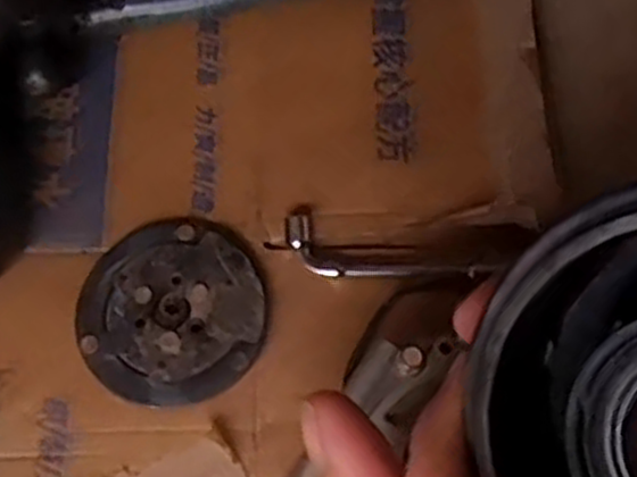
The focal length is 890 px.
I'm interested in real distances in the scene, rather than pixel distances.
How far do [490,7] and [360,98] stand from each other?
0.336 feet

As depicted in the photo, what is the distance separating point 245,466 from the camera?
0.46 m

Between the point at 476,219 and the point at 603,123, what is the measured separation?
0.412ft

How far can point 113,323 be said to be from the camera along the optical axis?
0.47 metres

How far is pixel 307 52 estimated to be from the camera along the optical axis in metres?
0.55

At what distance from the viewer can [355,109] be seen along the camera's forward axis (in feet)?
1.74

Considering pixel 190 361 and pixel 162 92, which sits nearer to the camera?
pixel 190 361

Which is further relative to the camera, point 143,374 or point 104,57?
point 104,57

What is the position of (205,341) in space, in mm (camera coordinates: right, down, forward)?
(-60, 54, 468)

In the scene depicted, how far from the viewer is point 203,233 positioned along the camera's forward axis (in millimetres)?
490

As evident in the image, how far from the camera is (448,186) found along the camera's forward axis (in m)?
0.51

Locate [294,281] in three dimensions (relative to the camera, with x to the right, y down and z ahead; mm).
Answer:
(-14, 24, 493)

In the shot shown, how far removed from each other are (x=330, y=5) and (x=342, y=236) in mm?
155

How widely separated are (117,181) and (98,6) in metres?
0.10

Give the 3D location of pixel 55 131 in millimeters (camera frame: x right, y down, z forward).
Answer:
(-156, -64, 527)

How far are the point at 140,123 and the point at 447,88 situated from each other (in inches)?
7.30

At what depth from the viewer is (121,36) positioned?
1.782 ft

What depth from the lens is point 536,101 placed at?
0.54 metres

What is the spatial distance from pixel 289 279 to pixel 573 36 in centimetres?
24.7

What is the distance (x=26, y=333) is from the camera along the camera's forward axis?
0.48 m

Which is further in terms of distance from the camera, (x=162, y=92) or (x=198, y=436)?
(x=162, y=92)
